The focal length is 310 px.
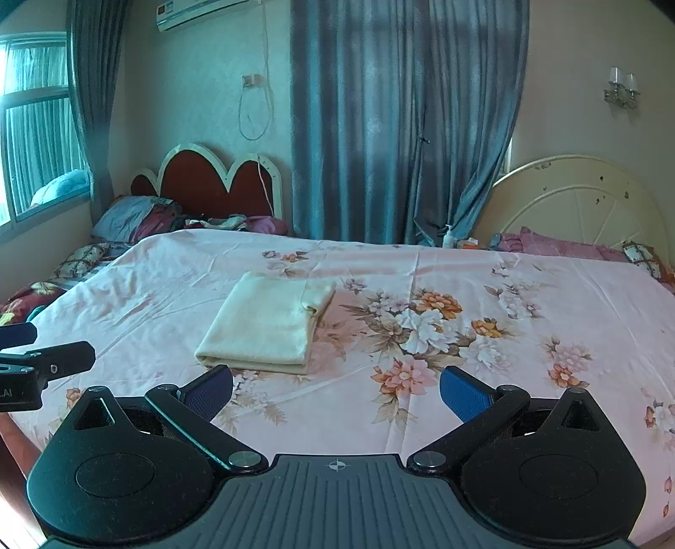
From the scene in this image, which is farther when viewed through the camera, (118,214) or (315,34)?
(118,214)

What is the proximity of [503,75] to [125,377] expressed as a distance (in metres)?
2.105

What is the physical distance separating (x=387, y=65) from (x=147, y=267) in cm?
160.9

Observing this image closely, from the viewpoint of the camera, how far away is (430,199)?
1.759 meters

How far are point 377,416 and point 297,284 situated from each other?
33.2 cm

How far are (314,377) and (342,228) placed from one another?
1.606 meters

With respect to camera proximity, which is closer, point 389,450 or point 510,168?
point 389,450

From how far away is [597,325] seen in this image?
508mm

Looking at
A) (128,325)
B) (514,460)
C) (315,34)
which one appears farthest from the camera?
(315,34)

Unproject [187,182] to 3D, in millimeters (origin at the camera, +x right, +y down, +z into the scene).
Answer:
(-1102, -812, 2032)

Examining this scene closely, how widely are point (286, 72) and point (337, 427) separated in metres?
2.039

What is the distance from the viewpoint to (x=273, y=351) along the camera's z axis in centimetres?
46.1

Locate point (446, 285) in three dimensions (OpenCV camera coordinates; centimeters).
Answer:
(24.6, -1.7, 68.4)

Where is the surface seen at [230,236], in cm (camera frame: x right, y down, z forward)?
(-34.1, -17.9, 95.2)

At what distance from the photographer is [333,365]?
467 mm

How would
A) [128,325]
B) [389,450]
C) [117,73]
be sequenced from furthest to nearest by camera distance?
[117,73] > [128,325] > [389,450]

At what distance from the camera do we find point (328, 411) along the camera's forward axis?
38.4 cm

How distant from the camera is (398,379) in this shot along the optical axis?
439mm

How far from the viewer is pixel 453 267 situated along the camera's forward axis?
763mm

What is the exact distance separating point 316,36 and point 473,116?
1033 millimetres

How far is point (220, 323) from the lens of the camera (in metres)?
0.516

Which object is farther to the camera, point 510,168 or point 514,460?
point 510,168

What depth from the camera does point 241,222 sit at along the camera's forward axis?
1.933 m
